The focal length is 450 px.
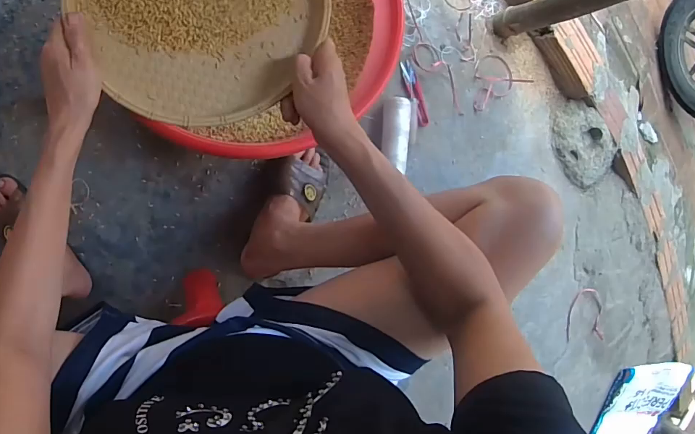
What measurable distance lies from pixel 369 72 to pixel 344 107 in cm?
25.6

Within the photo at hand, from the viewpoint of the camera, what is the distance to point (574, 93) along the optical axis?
90.1 cm

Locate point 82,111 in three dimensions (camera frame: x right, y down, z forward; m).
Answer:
(-0.227, -0.088, 0.327)

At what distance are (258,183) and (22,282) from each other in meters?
0.427

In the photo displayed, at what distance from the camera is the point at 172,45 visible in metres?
0.377

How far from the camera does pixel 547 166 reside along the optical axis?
91.4 centimetres

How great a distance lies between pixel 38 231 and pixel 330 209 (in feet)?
1.641

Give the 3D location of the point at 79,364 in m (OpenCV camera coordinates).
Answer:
(-0.254, 0.163, 0.374)

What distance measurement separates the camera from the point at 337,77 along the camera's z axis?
398mm

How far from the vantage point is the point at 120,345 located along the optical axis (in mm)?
417

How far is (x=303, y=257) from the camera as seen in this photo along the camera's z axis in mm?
609

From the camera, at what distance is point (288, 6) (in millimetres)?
417

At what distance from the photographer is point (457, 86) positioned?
817 millimetres

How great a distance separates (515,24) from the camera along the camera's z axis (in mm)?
786

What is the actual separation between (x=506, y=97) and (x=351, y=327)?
2.025ft

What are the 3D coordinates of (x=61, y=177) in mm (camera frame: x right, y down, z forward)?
(-247, -28, 330)
